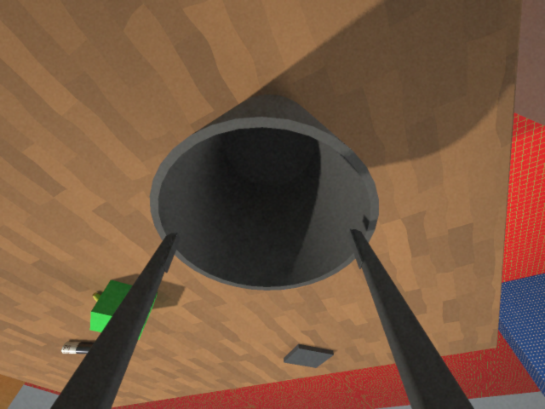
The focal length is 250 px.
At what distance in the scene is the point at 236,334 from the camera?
1.063 ft

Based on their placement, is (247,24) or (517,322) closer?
(247,24)

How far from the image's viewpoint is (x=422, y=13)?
0.115 metres

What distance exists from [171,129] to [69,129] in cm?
6.4

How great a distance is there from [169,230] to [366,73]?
0.415 feet

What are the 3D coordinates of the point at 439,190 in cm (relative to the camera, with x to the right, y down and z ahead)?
(12.0, -1.0, 17.6)

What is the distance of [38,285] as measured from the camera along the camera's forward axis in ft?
0.854

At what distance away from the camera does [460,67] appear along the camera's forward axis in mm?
128

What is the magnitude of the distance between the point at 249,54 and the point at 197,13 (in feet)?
0.095

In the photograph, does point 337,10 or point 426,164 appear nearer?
point 337,10

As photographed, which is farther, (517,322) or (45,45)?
(517,322)

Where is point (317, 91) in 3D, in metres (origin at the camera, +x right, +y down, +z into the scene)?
(0.025, -0.063, 0.137)

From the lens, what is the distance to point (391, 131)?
5.92 inches

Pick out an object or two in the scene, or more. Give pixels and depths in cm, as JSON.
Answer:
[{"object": "tile", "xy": [307, 355], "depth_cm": 34.8}, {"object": "battery", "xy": [77, 348], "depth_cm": 33.6}, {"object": "cup", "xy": [264, 198], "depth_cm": 16.3}]

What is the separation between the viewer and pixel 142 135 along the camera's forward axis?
154 mm

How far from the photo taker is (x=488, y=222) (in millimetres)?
195

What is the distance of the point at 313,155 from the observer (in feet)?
0.506

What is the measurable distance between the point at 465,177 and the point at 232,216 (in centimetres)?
16.0
